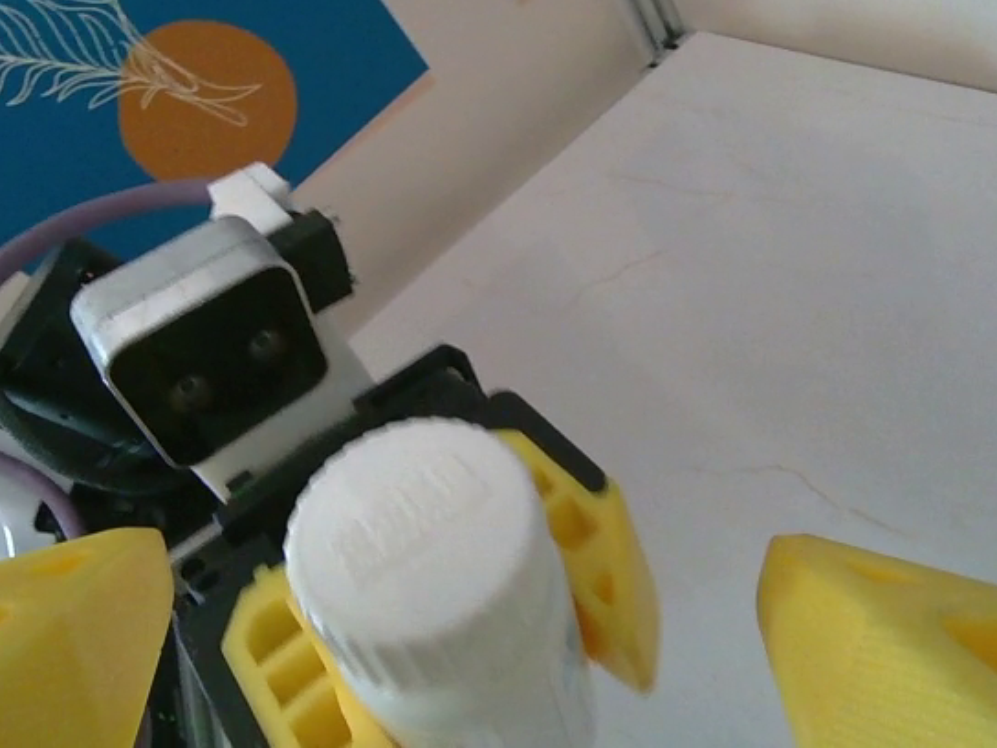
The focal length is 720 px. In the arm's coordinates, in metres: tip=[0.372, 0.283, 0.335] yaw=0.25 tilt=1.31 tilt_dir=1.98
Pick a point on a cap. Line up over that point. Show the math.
Cap: pixel (415, 545)
Spot straight below the gripper: (493, 587)
Offset right in the image: about -0.011 m
Offset up in the image: about 0.007 m
Image right, in the arm's axes = (cos(yaw), sin(yaw)) = (cos(0.25), sin(0.25)) = (0.969, 0.247)
Image up, in the arm's axes = (-sin(yaw), cos(yaw)) = (-0.247, 0.969)
Move = offset right * image right + offset up * image up = -0.011 * (0.969, 0.247) + 0.007 * (-0.247, 0.969) = (-0.012, 0.004) m
Target = tip + move = (0.372, 0.283) + (-0.012, 0.004) = (0.360, 0.287) m
Length of the move = sqrt((-0.012)^2 + 0.004^2) = 0.013 m
Already lined up (within 0.02 m)? 0.013 < 0.02, so yes
